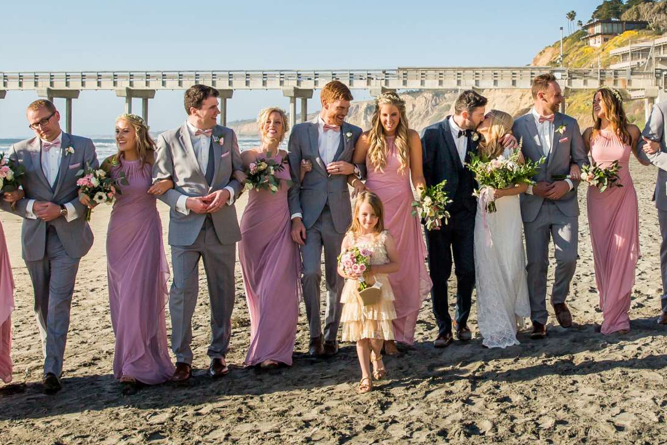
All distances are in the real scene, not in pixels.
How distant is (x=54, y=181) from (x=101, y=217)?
17.5 m

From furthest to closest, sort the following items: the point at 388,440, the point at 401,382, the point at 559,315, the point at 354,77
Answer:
the point at 354,77
the point at 559,315
the point at 401,382
the point at 388,440

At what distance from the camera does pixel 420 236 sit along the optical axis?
27.0ft

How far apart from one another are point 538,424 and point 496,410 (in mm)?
383

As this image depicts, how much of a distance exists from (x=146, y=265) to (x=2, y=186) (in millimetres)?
1167

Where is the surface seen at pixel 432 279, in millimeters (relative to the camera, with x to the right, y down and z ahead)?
(882, 497, 8435)

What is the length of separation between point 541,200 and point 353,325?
2324mm

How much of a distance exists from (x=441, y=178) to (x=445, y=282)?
3.03ft

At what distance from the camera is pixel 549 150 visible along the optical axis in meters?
8.11

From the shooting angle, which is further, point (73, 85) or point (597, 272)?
point (73, 85)

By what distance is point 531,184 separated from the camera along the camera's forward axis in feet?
26.1

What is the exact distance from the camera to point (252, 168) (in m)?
7.53

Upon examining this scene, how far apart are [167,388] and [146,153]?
1784 mm

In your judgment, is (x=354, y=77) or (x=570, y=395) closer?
(x=570, y=395)

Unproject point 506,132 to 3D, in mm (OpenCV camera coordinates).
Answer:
(1466, -760, 7945)

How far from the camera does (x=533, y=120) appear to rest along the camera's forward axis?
321 inches

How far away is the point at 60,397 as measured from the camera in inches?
283

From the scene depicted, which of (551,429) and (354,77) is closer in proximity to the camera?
(551,429)

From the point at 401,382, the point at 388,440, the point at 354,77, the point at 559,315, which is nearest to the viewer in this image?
the point at 388,440

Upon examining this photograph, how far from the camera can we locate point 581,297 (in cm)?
971

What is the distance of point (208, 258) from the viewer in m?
7.51

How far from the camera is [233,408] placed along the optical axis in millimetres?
6611

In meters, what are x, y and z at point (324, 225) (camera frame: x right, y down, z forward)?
(-0.06, 0.02, 7.82)
